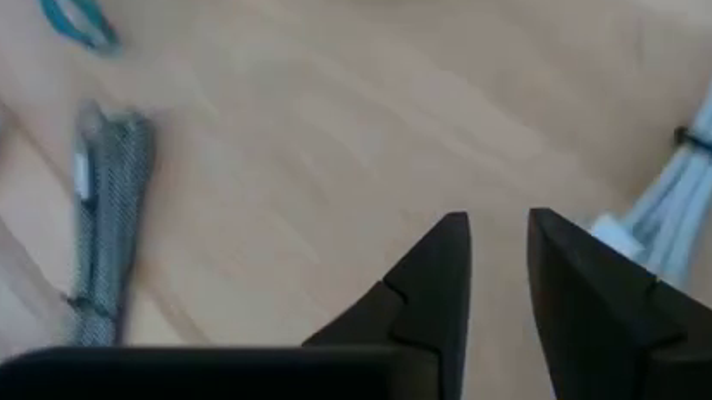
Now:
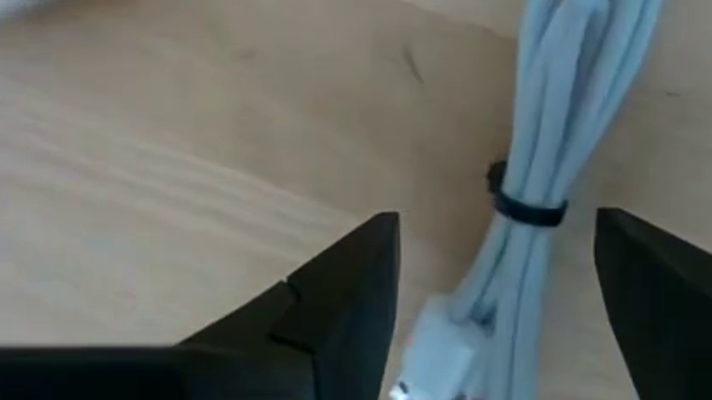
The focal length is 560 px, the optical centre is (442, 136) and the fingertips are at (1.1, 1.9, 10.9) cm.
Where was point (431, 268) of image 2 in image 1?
[604, 199]
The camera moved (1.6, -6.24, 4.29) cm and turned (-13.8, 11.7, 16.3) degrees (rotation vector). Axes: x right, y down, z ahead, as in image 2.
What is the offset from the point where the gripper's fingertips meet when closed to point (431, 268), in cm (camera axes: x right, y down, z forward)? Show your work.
In image 1: (604, 199)
Lens distortion: small
With the camera's turn undone = (604, 199) rotated by (13.8, -11.7, -16.3) degrees = (479, 34)
Disparity in y = 34 - 268 = -234 px
Pixels from centre = 34 - 136 = -102 px
Depth = (focal length · move down - pixels from centre · move ahead) / disparity = (560 · (-6.24) - (-102) · 4.29) / (-234) = (-3494.4 - (-437.58)) / (-234) = -3056.82 / (-234) = 13.1 cm
Right of the camera = (x - centre x) · depth / focal length = (431 - 442) · 13.1 / 560 = -0.3 cm
Down from the camera = (y - centre y) · depth / focal length = (268 - 136) · 13.1 / 560 = 3.1 cm
From the fingertips = (right, down, depth) - fingertips = (-0.3, 3.1, 13.1) - (1.1, 1.9, 10.9) = (-1.4, 1.2, 2.2) cm
Is that point where the fingertips would close? no
